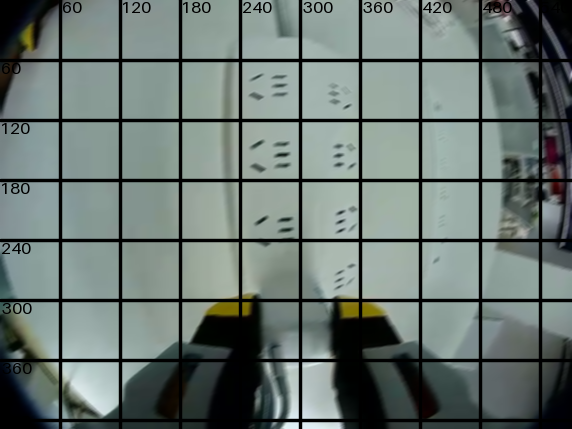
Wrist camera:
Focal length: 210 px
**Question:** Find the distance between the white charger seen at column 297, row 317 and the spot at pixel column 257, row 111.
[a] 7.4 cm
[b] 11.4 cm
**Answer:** [b] 11.4 cm

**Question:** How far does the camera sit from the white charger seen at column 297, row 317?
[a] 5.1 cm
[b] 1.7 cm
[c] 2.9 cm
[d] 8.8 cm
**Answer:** [d] 8.8 cm

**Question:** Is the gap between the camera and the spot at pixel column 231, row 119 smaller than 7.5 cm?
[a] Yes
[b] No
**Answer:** [b] No

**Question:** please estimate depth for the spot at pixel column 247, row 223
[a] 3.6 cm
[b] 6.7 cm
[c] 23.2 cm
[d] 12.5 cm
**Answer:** [d] 12.5 cm

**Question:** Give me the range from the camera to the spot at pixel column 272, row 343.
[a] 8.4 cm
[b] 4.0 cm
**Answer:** [a] 8.4 cm

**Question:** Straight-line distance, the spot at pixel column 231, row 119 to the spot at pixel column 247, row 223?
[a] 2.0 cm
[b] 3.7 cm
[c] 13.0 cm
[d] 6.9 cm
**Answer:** [d] 6.9 cm

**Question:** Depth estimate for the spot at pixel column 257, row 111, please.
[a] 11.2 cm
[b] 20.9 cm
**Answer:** [a] 11.2 cm

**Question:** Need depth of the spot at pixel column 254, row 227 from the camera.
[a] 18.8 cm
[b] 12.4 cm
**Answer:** [b] 12.4 cm

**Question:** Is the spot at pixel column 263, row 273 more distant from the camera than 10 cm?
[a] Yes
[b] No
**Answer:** [a] Yes

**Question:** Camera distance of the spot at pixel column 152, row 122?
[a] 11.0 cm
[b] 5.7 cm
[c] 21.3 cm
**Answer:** [a] 11.0 cm

